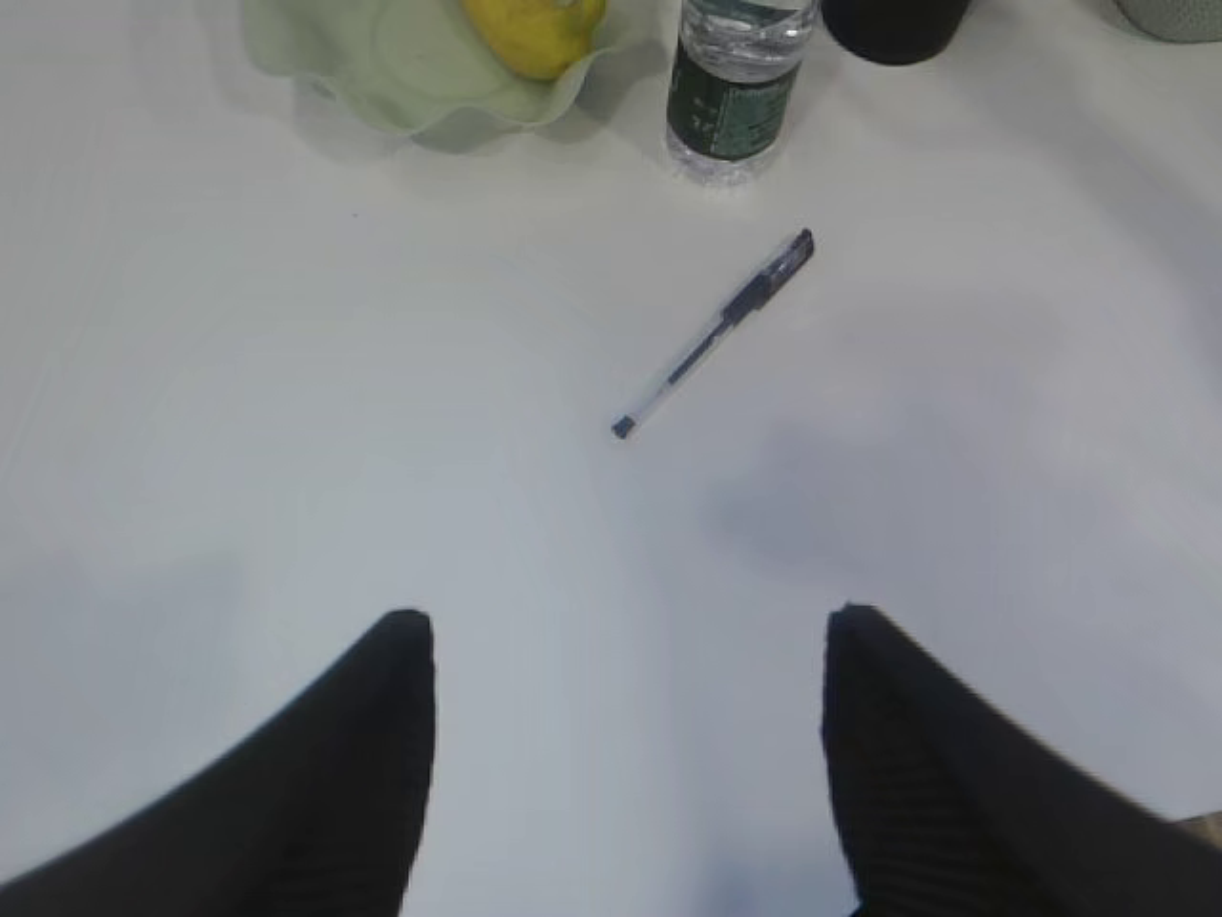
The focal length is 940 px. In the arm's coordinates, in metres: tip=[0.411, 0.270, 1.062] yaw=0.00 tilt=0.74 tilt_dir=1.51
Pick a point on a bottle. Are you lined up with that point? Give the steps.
Bottle: pixel (739, 52)
Going straight down, the gripper lands at: (574, 754)
Offset right in the image ≈ 0.062 m
Offset up in the image ≈ 0.289 m
Image right, in the arm's axes = (cos(yaw), sin(yaw)) = (cos(0.00), sin(0.00)) = (1.000, 0.000)
Image up, in the arm's axes = (-sin(yaw), cos(yaw)) = (0.000, 1.000)
Move = offset right · image right + offset up · image up = 0.062 · (1.000, 0.000) + 0.289 · (0.000, 1.000) = (0.062, 0.289) m
New position = tip + move = (0.411, 0.270) + (0.062, 0.289) = (0.473, 0.559) m
Length of the move = √(0.062² + 0.289²) = 0.296 m
Lined up (within 0.02 m)? 0.296 ≥ 0.02, so no
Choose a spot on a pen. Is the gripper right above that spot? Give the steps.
Pen: pixel (795, 253)
Going straight down, the gripper lands at: (574, 754)
Offset right in the image ≈ 0.106 m
Offset up in the image ≈ 0.243 m
Image right, in the arm's axes = (cos(yaw), sin(yaw)) = (cos(0.00), sin(0.00)) = (1.000, 0.000)
Image up, in the arm's axes = (-sin(yaw), cos(yaw)) = (0.000, 1.000)
Move = offset right · image right + offset up · image up = 0.106 · (1.000, 0.000) + 0.243 · (0.000, 1.000) = (0.106, 0.243) m
New position = tip + move = (0.411, 0.270) + (0.106, 0.243) = (0.517, 0.513) m
Length of the move = √(0.106² + 0.243²) = 0.265 m
Lined up (within 0.02 m)? 0.265 ≥ 0.02, so no
